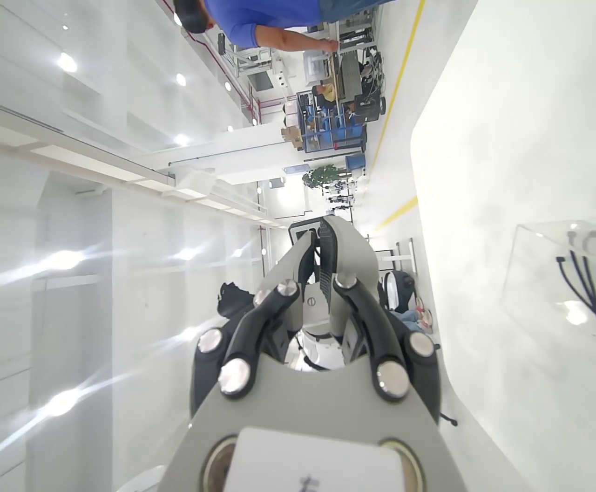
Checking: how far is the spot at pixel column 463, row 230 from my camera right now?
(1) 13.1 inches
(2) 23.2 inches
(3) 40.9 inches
1
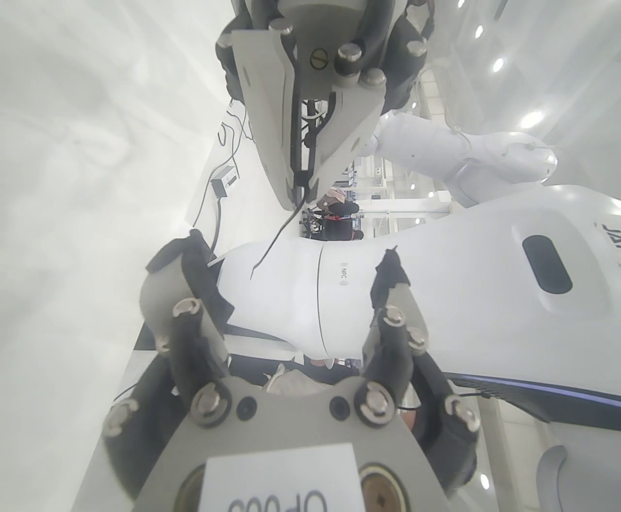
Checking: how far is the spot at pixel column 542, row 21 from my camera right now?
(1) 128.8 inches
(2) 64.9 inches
1
